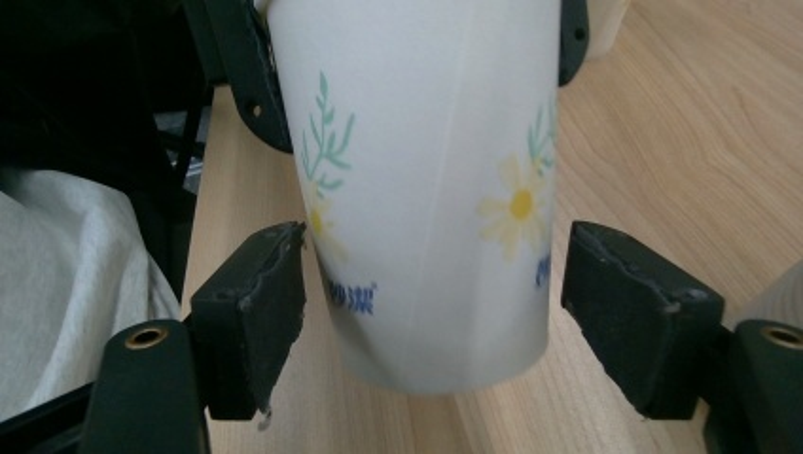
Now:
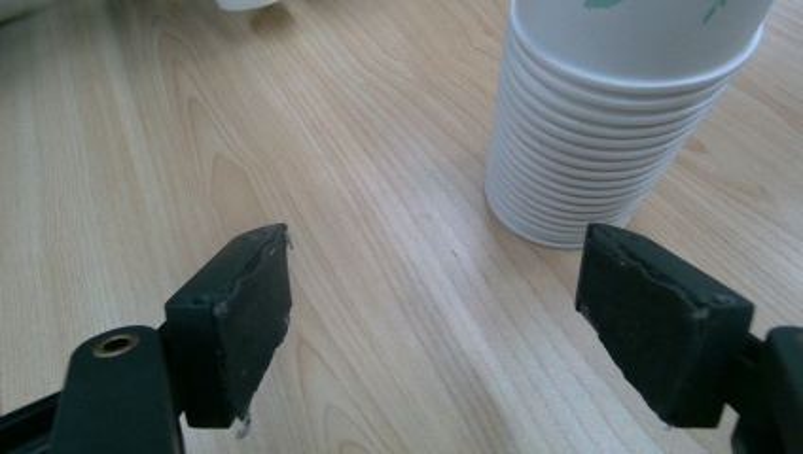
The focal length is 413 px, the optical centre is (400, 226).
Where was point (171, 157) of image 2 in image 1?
hidden
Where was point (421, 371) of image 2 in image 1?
out of view
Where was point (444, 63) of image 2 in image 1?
[665, 177]
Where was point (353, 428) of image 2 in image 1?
out of view
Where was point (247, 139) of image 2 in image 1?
hidden
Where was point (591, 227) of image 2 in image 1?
on the gripper
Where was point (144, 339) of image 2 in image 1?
on the gripper
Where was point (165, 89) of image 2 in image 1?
hidden
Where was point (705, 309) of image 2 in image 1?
on the gripper
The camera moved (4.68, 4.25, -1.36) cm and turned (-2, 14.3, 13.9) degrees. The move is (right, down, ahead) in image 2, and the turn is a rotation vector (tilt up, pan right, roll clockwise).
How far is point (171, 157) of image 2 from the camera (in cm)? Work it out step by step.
Match in image 1: hidden, so can't triangulate
Depth: about 24.4 cm
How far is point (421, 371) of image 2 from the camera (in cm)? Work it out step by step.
Match in image 1: out of view, so can't triangulate
Depth: about 17.0 cm
